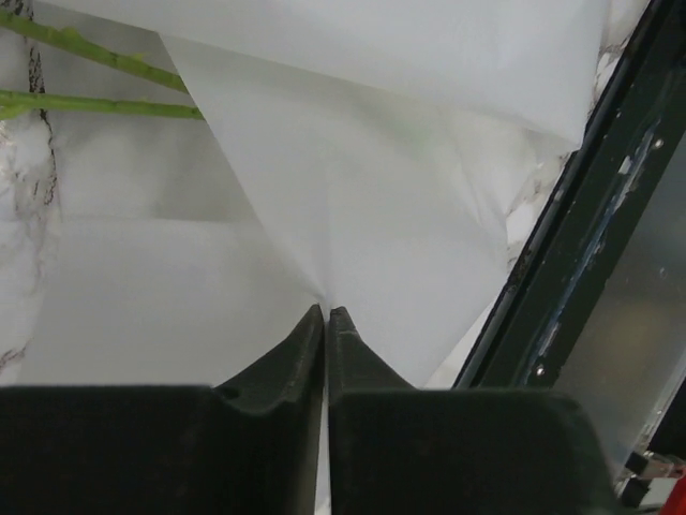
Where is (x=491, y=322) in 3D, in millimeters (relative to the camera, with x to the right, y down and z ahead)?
(118, 48, 340)

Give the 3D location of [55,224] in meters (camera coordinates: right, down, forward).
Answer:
(-0.110, -0.014, 0.157)

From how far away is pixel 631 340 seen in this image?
20.42 inches

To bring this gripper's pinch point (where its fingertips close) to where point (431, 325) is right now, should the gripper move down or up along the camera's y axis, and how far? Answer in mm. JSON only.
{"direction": "down", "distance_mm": 21}

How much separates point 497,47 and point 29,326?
238 millimetres

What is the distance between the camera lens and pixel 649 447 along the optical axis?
0.681 m

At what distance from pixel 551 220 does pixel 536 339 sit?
4.49 inches

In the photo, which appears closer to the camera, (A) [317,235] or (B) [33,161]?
(B) [33,161]

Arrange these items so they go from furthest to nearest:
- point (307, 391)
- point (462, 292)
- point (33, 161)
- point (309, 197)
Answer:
1. point (462, 292)
2. point (309, 197)
3. point (33, 161)
4. point (307, 391)

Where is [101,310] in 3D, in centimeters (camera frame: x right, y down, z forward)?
(-10.3, 2.0, 17.5)

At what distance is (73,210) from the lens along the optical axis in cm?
15.9

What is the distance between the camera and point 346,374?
0.283 feet

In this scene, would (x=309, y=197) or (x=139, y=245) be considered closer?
(x=139, y=245)

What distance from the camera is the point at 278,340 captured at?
0.221 m

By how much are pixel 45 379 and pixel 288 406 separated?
15.3cm

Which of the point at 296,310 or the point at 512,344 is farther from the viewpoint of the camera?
the point at 512,344

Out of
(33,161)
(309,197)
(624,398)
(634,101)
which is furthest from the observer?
(624,398)

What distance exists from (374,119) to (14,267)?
165 millimetres

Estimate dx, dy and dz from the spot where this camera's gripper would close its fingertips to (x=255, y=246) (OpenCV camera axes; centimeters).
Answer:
(-3.7, -2.7, 5.2)

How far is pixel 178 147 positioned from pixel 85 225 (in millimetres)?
48

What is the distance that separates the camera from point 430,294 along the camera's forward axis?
0.844ft

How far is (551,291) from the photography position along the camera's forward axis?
1.237 feet

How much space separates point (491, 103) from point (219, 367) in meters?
0.190

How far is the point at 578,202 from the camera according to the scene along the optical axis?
1.170 ft

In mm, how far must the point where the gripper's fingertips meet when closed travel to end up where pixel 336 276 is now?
65

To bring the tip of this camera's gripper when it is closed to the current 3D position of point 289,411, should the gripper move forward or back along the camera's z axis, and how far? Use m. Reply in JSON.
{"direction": "back", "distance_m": 0.077}

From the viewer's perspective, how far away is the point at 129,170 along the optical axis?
6.50 inches
